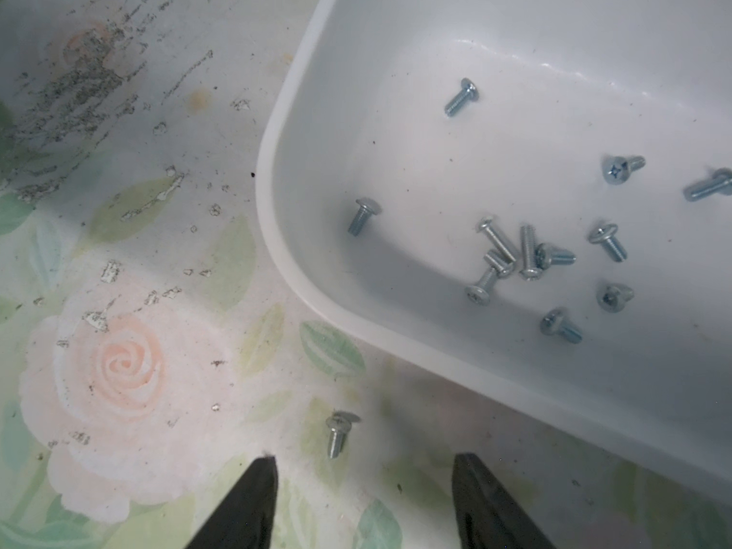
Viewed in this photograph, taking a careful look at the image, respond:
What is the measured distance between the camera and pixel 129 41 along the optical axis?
0.634 feet

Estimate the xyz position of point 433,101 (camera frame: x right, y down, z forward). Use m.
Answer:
(0.035, -0.084, 0.174)

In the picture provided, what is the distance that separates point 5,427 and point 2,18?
232 millimetres

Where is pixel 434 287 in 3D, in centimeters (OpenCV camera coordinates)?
(3.3, 0.6, 15.8)

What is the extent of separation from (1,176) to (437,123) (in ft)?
0.823

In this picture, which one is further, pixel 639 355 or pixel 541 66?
pixel 541 66

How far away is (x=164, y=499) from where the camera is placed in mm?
150

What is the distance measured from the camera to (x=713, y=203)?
15.7cm

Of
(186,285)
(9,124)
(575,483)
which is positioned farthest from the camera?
(9,124)

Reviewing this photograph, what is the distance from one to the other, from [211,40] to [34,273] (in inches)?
6.24

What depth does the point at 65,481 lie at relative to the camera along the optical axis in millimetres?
154

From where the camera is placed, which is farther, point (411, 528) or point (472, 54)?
point (472, 54)

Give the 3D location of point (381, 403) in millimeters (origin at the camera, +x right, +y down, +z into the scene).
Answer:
(7, 57, 153)

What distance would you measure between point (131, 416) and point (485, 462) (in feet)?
0.566

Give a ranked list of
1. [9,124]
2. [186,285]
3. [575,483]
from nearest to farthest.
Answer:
[575,483] → [186,285] → [9,124]

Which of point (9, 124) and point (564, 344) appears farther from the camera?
point (9, 124)

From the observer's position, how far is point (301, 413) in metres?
0.154

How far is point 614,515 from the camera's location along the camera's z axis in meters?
0.140

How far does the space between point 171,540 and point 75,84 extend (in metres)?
0.242

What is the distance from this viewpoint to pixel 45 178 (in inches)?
7.15

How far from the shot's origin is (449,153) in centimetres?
16.9

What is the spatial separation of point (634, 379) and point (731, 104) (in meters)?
0.125

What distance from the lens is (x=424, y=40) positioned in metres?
0.179
